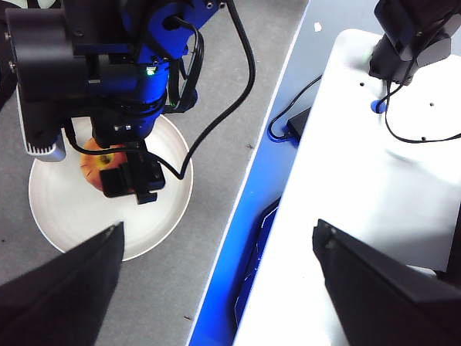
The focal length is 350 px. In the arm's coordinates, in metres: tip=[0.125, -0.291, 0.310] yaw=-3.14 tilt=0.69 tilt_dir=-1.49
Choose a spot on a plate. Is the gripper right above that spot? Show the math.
Plate: at (67, 215)
Where the gripper would land: (236, 265)
Error right in the picture: about -0.205 m
Error up in the picture: about 0.060 m
Picture right, in the arm's axes = (cos(yaw), sin(yaw)) = (cos(-3.14), sin(-3.14)) = (-1.000, -0.002)
Picture up, in the arm's axes = (-sin(yaw), cos(yaw)) = (0.002, -1.000)
Move = error right * picture right + error up * picture up = -0.205 * (-1.000, -0.002) + 0.060 * (0.002, -1.000) = (0.205, -0.060) m
Target = tip + move = (0.125, -0.291) + (0.205, -0.060) = (0.330, -0.351) m
Length of the move = sqrt(0.205^2 + (-0.060)^2) = 0.214 m
Lined up (within 0.02 m)? 0.214 >= 0.02, so no
